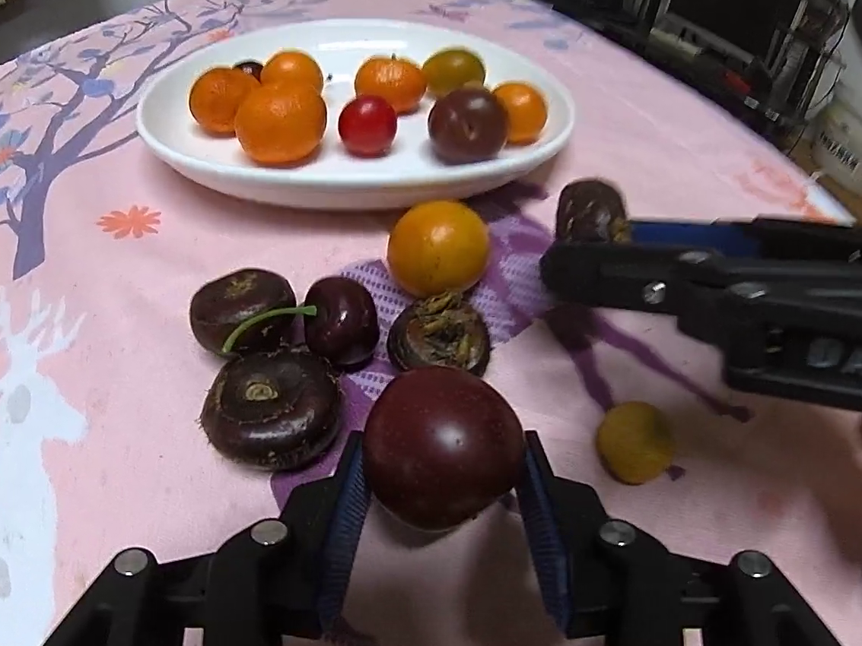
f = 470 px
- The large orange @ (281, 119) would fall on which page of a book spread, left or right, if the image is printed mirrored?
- Right.
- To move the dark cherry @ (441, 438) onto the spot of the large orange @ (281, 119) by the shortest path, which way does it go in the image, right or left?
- Left.
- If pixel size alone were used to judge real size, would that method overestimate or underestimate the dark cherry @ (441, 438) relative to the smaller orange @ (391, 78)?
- Overestimate.
